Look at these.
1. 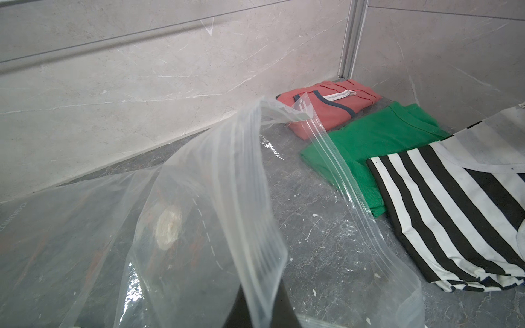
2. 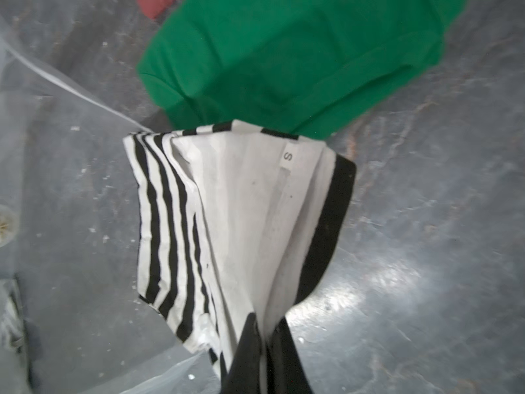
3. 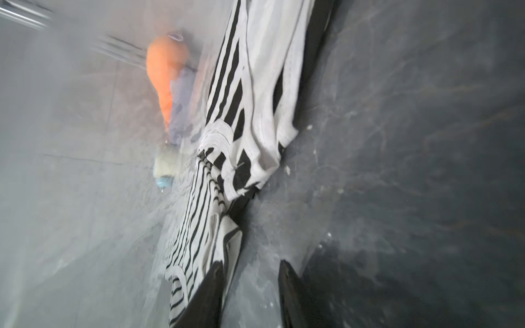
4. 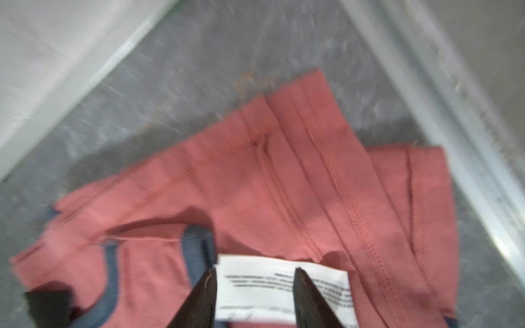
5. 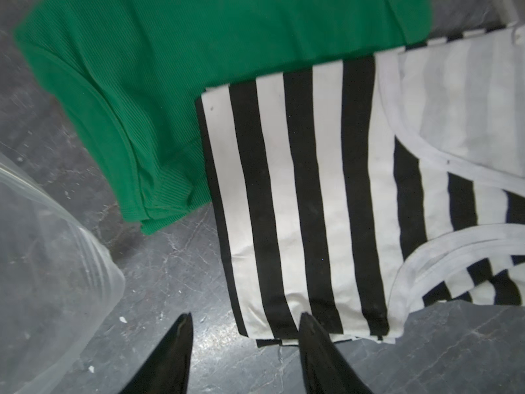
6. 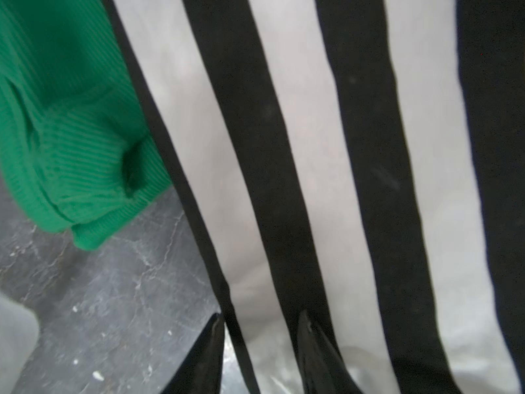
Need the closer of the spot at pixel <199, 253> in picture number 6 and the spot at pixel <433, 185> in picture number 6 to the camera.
the spot at pixel <433, 185> in picture number 6
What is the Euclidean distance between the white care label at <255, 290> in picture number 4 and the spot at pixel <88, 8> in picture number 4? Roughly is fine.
Approximately 22 centimeters.
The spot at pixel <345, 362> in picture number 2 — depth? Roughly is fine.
Depth: 22 centimeters.
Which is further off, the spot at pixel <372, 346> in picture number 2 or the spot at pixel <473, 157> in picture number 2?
The spot at pixel <372, 346> in picture number 2 is farther.
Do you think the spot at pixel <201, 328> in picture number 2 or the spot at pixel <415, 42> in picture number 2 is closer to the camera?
The nearer one is the spot at pixel <415, 42> in picture number 2.
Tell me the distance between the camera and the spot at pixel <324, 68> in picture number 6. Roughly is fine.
Looks like 8 centimeters.
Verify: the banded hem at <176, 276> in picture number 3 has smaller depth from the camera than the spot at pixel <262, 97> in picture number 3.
no
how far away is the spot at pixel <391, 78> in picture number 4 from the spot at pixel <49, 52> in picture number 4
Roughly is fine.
Close to 24 centimeters.
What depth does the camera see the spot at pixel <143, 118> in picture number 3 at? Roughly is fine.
I'd say 52 centimeters.
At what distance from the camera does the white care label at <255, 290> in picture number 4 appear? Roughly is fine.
Estimated at 13 centimeters.
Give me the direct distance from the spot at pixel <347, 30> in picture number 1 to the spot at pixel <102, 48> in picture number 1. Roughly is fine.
My estimate is 67 centimeters.
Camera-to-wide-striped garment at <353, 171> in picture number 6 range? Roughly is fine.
Looks like 8 centimeters.
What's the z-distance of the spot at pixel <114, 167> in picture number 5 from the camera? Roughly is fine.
Approximately 16 centimeters.
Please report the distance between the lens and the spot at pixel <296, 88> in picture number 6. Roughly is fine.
It's roughly 8 centimeters from the lens.
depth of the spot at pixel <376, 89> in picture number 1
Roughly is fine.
Approximately 61 centimeters.
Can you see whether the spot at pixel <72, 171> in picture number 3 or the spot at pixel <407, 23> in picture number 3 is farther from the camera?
The spot at pixel <72, 171> in picture number 3 is the farther one.
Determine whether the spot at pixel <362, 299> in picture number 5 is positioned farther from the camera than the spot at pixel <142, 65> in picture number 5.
yes
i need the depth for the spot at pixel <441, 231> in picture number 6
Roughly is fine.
About 8 centimeters from the camera.
